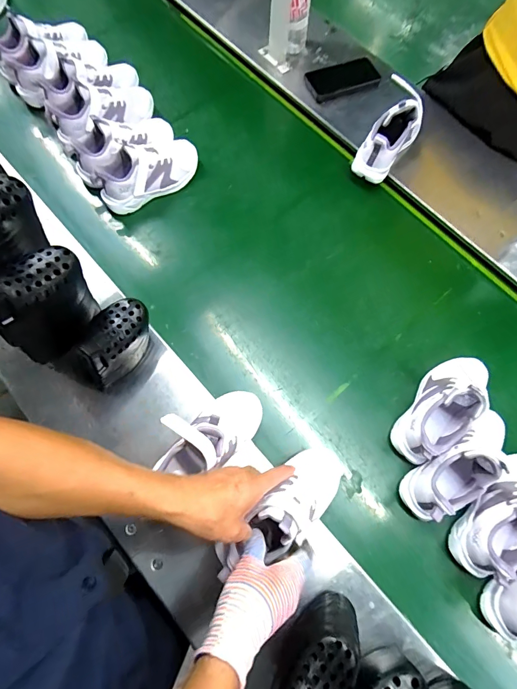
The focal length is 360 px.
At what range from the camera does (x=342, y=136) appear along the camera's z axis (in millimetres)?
784

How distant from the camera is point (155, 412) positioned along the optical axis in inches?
23.10

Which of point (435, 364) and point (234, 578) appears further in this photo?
point (435, 364)

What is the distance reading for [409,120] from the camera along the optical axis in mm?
666

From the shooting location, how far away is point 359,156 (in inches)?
27.88

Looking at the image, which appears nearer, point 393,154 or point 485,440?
point 485,440

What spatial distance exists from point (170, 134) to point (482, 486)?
32.80 inches

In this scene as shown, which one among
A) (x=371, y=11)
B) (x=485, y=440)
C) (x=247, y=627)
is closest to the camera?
(x=247, y=627)

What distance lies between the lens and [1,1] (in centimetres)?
85.2

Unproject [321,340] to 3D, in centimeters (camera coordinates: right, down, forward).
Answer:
(11.4, -0.7, 65.8)

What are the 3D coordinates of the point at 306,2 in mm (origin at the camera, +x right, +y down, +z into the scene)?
(95, -683, 724)

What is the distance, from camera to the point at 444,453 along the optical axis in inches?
21.45

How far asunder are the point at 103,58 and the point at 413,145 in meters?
0.71

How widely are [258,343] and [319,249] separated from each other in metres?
0.23

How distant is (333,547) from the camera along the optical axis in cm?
52.5

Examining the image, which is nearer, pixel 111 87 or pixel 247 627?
pixel 247 627

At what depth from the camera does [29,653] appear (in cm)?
23.2

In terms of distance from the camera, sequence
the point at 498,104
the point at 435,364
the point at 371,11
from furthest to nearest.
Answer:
the point at 371,11, the point at 498,104, the point at 435,364

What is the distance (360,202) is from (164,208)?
406 millimetres

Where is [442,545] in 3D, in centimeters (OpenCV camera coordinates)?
(29.1, 31.8, 57.5)

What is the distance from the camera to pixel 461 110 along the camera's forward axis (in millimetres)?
767

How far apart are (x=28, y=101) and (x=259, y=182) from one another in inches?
20.75

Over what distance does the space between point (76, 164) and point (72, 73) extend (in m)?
0.17
